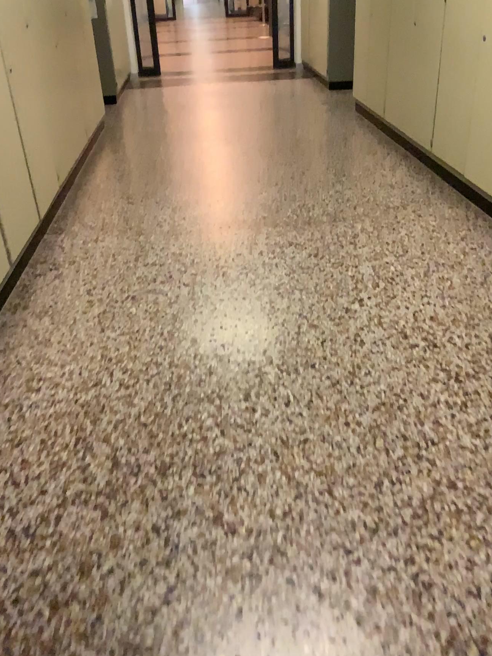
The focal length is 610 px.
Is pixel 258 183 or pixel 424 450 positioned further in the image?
pixel 258 183

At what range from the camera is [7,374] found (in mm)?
2421

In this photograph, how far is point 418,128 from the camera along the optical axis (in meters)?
4.43

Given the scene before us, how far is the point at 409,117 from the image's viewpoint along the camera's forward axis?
4.58m

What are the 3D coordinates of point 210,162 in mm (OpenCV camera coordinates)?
(-287, -1326, 4833)

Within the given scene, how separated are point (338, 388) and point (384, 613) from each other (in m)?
0.90

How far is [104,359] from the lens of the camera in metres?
2.48

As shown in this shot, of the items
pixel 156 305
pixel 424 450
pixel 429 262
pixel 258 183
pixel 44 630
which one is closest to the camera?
pixel 44 630

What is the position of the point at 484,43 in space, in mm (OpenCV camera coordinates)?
(1333, -1595, 3332)

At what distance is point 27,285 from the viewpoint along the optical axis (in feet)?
10.1

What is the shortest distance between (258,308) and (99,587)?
149cm

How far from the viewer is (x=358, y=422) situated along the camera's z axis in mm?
2073

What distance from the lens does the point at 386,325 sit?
260 cm

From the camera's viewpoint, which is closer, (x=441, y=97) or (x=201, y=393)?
(x=201, y=393)

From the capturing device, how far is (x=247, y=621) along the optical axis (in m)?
1.47

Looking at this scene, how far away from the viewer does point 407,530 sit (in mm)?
1677

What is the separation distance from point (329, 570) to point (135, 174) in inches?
148

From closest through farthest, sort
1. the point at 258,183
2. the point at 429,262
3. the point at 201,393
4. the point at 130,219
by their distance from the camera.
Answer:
the point at 201,393
the point at 429,262
the point at 130,219
the point at 258,183

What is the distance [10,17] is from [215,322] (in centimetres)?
203

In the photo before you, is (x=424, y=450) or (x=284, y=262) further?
(x=284, y=262)

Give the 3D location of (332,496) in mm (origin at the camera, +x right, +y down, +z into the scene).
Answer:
(254, 493, 1794)

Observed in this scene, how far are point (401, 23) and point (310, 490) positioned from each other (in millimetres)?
4075

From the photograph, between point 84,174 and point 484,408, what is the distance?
12.1 ft
